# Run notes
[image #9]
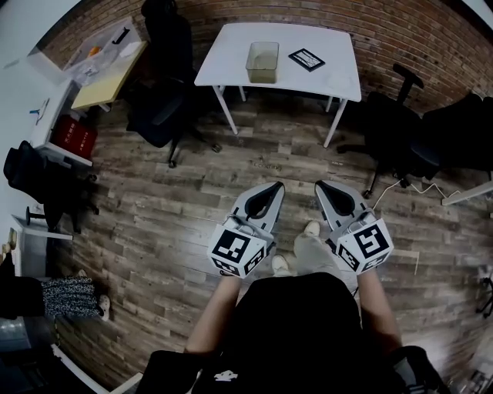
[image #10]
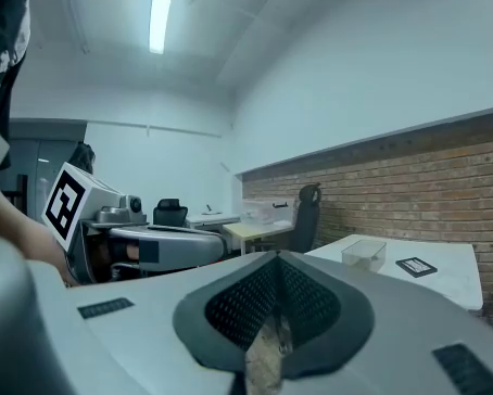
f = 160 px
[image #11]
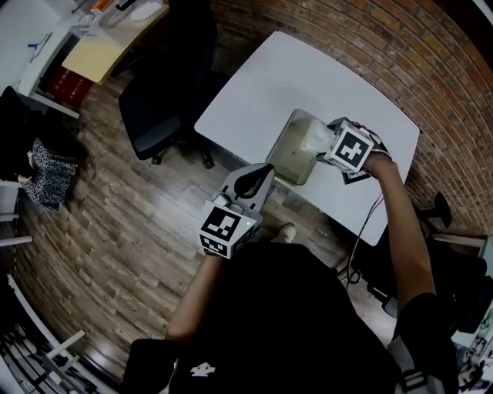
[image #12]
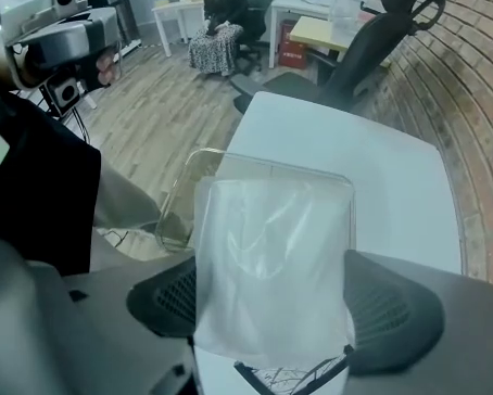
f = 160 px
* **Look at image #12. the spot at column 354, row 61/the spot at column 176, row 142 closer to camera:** the spot at column 354, row 61
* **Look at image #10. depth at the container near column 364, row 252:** 0.7 meters
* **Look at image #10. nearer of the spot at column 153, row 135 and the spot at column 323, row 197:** the spot at column 323, row 197
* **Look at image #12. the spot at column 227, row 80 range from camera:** 1.6 meters
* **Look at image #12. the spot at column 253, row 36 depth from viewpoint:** 1.3 meters
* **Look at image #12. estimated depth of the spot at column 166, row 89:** 1.6 meters
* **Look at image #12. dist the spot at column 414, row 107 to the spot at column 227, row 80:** 1.7 meters
